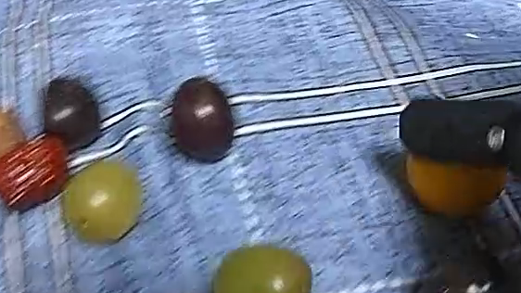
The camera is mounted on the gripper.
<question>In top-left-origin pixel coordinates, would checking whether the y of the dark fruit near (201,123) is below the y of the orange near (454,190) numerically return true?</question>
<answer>yes</answer>
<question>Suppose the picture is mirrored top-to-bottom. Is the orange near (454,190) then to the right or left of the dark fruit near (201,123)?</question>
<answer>right</answer>
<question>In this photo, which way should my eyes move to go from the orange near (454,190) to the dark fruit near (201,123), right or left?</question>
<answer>left</answer>
